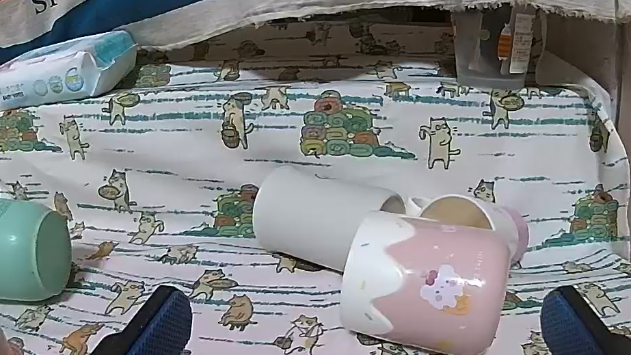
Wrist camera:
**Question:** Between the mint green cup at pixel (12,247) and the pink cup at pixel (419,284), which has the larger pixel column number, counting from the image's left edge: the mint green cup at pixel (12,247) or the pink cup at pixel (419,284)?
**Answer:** the pink cup

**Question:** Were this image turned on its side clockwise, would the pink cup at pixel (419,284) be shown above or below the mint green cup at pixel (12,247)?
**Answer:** below

